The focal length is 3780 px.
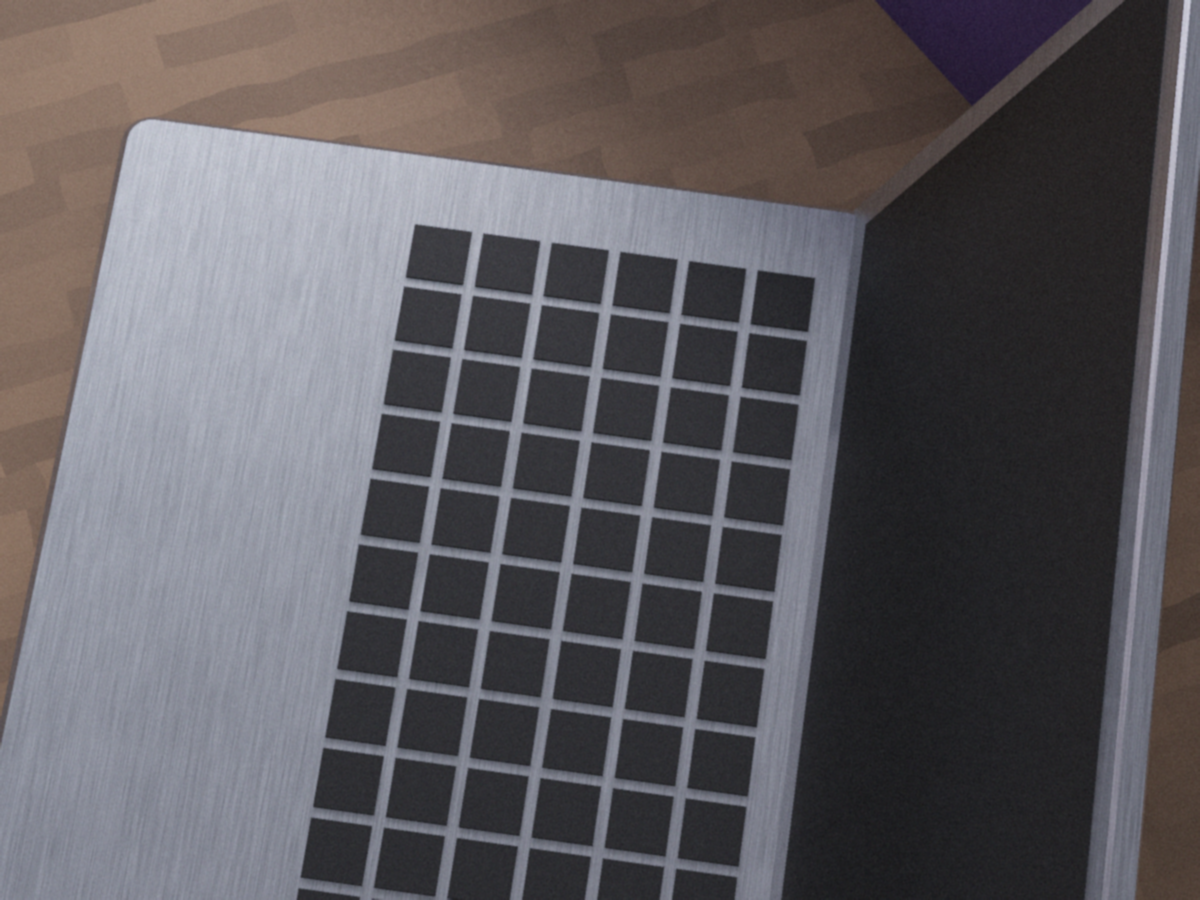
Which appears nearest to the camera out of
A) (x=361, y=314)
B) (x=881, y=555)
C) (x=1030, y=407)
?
(x=1030, y=407)

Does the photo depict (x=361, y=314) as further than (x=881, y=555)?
Yes

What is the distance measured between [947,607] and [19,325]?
28.6cm

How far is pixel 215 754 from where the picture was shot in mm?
981

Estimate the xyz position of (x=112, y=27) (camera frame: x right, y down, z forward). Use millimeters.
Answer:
(-139, -120, 1073)

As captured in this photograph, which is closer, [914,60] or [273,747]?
[273,747]

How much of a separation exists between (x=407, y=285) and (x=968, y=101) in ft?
0.558

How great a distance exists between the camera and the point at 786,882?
0.960 metres

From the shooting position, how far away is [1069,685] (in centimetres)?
82.9

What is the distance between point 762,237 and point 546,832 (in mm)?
180

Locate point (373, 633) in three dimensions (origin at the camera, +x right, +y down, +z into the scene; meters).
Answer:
(-0.060, 0.048, 0.993)

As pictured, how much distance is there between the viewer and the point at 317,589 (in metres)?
0.998

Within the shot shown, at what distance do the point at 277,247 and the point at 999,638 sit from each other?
0.263 meters

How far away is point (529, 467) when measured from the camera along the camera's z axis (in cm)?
101.1

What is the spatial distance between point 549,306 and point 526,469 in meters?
0.048

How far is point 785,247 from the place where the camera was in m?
1.038

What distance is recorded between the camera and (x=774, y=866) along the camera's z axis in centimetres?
97.2

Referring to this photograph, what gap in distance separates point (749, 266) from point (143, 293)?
0.166 meters

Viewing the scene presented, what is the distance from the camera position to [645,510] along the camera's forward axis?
3.309 feet

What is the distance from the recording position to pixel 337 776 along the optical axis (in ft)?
3.209

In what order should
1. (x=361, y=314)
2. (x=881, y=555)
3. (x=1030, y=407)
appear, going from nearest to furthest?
(x=1030, y=407) < (x=881, y=555) < (x=361, y=314)

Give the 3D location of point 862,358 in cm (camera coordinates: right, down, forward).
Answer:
(7.0, -2.4, 100.7)

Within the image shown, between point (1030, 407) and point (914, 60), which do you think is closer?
point (1030, 407)
